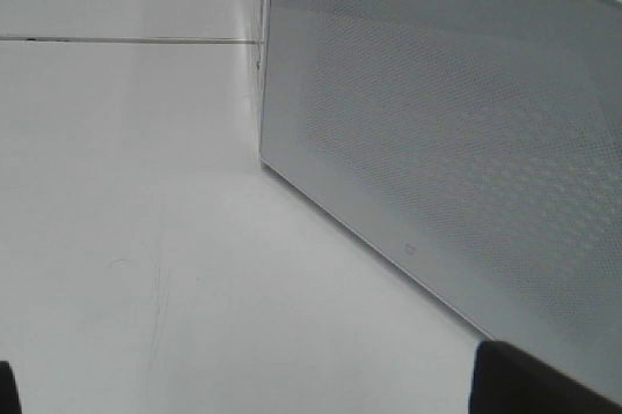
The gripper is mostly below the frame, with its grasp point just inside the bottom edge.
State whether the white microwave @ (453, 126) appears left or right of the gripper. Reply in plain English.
The side of the gripper that the white microwave @ (453, 126) is on is the right.
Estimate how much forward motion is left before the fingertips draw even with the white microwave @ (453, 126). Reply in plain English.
The white microwave @ (453, 126) lies ahead of the gripper tips, along the gripper axis, by 261mm.
